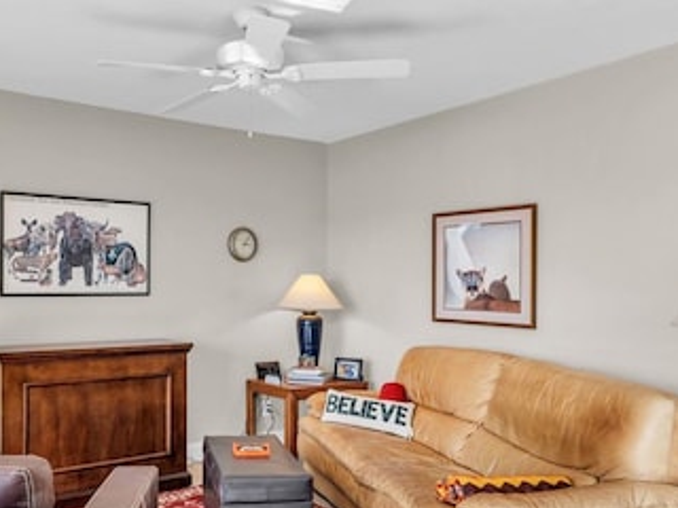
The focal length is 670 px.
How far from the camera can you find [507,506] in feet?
7.93

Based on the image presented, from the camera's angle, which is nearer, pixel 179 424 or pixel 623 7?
pixel 623 7

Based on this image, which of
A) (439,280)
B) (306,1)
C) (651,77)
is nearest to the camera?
(306,1)

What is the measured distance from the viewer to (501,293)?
14.5ft

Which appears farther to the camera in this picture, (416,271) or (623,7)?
(416,271)

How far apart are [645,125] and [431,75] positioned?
112 cm

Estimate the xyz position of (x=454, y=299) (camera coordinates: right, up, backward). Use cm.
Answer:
(75, -32, -470)

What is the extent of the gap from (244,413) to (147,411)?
111 cm

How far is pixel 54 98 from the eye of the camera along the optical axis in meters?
4.13

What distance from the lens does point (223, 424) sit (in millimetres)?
4912

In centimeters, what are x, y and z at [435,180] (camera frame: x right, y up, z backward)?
(64, 50, -489)

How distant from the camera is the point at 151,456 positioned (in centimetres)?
408

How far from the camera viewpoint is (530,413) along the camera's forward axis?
351 centimetres

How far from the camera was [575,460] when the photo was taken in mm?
3157

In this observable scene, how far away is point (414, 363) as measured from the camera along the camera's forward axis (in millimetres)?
4497

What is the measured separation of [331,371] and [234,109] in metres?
2.23

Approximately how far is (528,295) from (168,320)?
2.39 meters

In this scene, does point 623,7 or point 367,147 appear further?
point 367,147

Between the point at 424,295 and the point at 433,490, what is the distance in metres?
2.15

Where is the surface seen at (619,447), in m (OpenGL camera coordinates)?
(1.12, -0.80, -2.91)

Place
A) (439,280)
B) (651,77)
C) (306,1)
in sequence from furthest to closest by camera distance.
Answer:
(439,280)
(651,77)
(306,1)

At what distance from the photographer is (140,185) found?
457cm

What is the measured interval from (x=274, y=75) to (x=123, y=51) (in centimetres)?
92
